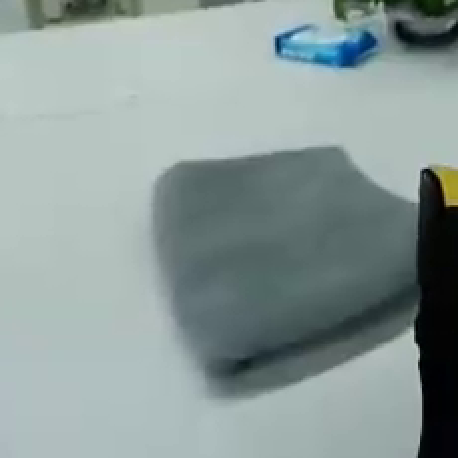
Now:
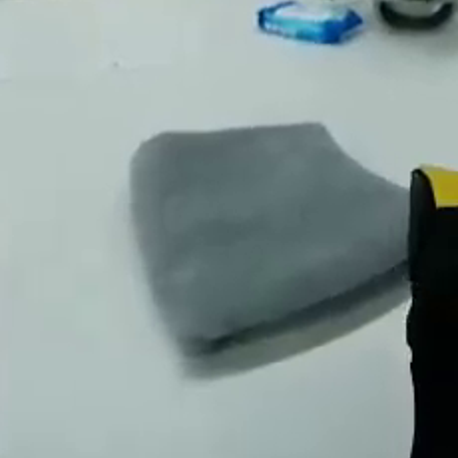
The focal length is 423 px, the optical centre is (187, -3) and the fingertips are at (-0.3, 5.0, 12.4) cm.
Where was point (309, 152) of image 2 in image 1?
[328, 175]
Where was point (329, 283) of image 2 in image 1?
[348, 303]
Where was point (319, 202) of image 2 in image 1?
[339, 224]
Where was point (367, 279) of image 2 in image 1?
[384, 298]
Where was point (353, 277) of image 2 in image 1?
[371, 296]
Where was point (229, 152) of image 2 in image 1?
[249, 178]
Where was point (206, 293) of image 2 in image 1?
[228, 317]
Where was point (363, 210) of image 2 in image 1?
[381, 229]
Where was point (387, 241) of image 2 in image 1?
[405, 259]
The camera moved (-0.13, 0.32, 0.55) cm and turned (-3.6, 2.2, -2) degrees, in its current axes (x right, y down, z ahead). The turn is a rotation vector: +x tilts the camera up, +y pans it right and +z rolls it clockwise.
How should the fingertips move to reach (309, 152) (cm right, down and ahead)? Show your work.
Match in image 1: (328, 175)
Lens distortion: too large to triangulate
Depth: about 31.7 cm
Right of the camera: about 10.0 cm
Down from the camera: about 12.6 cm
Offset = (right, down, depth) - fingertips = (10.0, 12.6, 31.7) - (-0.3, 5.0, 12.4) = (10.3, 7.6, 19.3) cm
If I closed now, would that point be between the fingertips? no
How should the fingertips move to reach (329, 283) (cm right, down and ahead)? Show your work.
Match in image 1: (348, 303)
Lens distortion: too large to triangulate
Depth: about 18.9 cm
Right of the camera: about 8.1 cm
Down from the camera: about 16.2 cm
Offset = (right, down, depth) - fingertips = (8.1, 16.2, 18.9) - (-0.3, 5.0, 12.4) = (8.4, 11.2, 6.5) cm
If I closed now, would that point be between the fingertips? no
